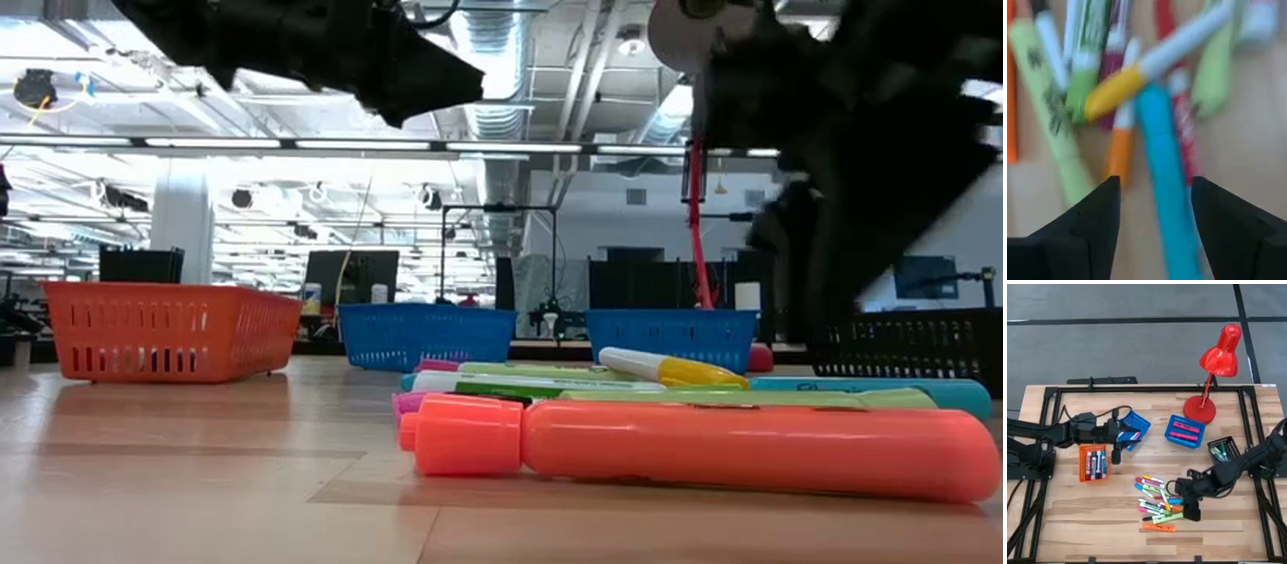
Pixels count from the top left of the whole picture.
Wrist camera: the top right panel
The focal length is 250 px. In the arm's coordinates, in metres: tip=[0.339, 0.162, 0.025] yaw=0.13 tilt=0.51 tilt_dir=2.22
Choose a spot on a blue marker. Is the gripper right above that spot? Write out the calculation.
Blue marker: at (1164, 175)
Spot straight below the gripper: (1163, 181)
Offset right in the picture ≈ 0.000 m
Offset up in the picture ≈ 0.003 m
Picture right, in the arm's axes = (cos(yaw), sin(yaw)) = (cos(0.13), sin(0.13)) = (0.992, 0.130)
Picture up, in the arm's axes = (-sin(yaw), cos(yaw)) = (-0.130, 0.992)
Move = offset right * picture right + offset up * picture up = 0.000 * (0.992, 0.130) + 0.003 * (-0.130, 0.992) = (0.000, 0.003) m
Goal = tip + move = (0.339, 0.162) + (0.000, 0.003) = (0.339, 0.165) m
Length of the move = sqrt(0.000^2 + 0.003^2) = 0.003 m
Lined up (within 0.02 m)? 0.003 < 0.02, so yes
